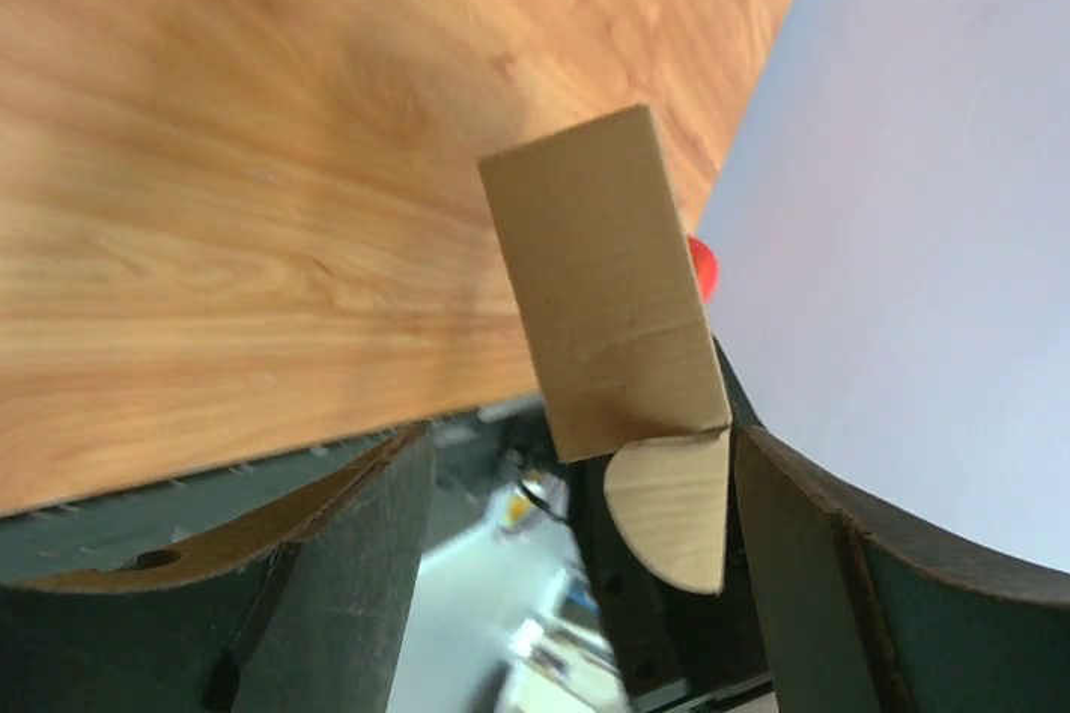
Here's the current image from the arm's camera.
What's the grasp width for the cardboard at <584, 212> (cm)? 5.0cm
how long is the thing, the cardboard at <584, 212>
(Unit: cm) 13.1cm
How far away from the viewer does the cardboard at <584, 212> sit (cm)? 18.3cm
